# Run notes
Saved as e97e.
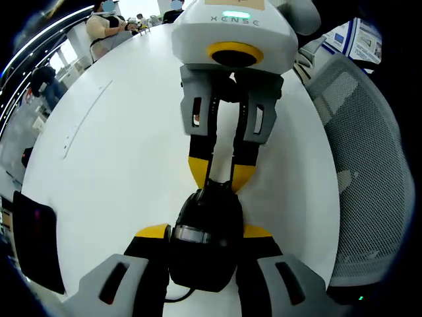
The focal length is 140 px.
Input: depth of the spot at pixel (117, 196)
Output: 0.172 metres.
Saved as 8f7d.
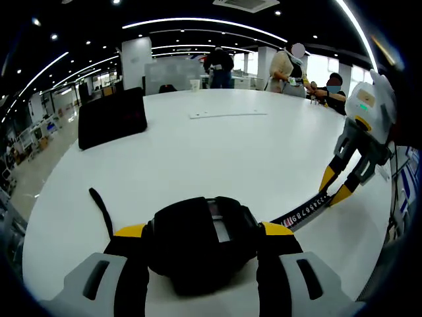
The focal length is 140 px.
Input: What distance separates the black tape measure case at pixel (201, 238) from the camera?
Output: 0.069 metres.
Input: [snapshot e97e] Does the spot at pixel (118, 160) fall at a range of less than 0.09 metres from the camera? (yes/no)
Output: No.
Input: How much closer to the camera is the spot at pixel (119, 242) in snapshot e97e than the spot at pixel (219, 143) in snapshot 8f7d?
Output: 0.165 metres.
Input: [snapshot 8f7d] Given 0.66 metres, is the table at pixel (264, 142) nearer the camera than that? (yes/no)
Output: Yes.
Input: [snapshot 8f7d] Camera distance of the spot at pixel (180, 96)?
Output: 0.739 metres.
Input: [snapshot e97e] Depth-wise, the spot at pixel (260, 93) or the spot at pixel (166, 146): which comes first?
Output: The spot at pixel (260, 93).
